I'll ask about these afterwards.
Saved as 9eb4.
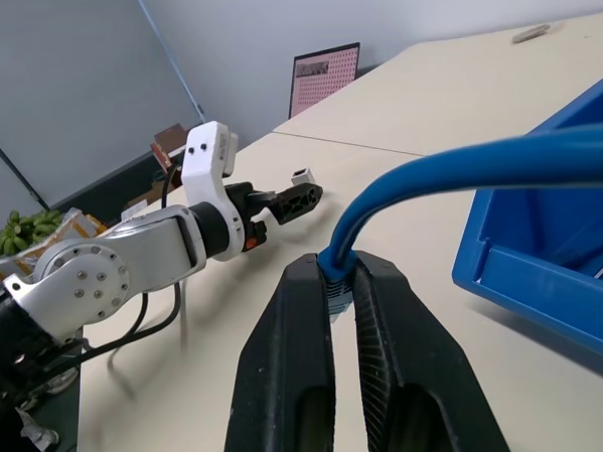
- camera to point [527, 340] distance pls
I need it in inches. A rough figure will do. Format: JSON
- {"estimate_in": 8}
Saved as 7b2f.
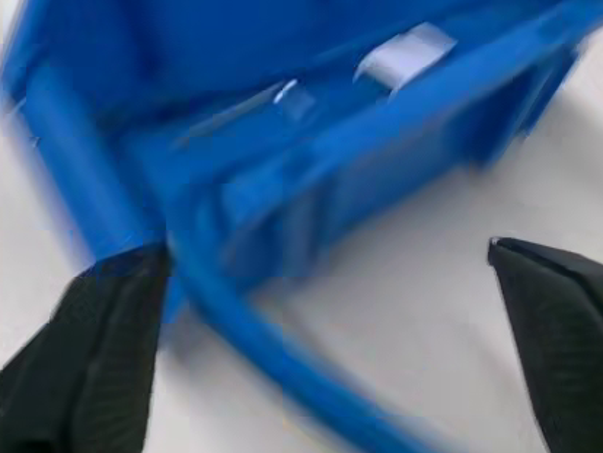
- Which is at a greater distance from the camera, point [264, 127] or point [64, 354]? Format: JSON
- {"estimate": "point [264, 127]"}
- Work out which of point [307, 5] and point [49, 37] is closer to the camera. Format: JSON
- {"estimate": "point [49, 37]"}
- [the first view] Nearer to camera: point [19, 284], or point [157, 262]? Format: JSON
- {"estimate": "point [19, 284]"}
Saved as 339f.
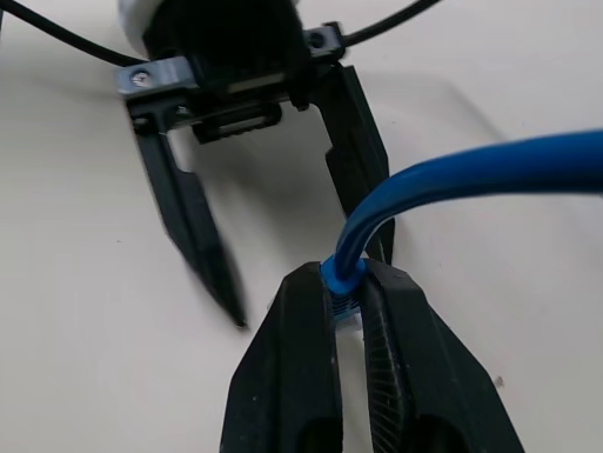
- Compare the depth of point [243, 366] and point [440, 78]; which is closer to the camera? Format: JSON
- {"estimate": "point [243, 366]"}
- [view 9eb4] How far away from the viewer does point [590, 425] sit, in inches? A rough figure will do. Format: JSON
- {"estimate_in": 6}
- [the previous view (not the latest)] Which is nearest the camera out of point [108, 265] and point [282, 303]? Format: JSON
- {"estimate": "point [108, 265]"}
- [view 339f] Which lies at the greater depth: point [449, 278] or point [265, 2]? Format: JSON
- {"estimate": "point [449, 278]"}
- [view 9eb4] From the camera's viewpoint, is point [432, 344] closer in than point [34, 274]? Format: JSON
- {"estimate": true}
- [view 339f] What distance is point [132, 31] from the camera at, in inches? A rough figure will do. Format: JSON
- {"estimate_in": 6}
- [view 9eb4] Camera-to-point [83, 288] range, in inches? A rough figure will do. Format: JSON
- {"estimate_in": 10}
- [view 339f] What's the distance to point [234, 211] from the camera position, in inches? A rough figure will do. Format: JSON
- {"estimate_in": 7}
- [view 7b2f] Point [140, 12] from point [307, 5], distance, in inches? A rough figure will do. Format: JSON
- {"estimate_in": 3}
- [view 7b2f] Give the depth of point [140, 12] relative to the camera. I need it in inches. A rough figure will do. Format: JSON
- {"estimate_in": 8}
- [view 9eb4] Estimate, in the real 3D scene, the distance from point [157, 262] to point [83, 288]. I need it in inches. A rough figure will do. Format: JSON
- {"estimate_in": 2}
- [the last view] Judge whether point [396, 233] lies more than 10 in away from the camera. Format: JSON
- {"estimate": false}
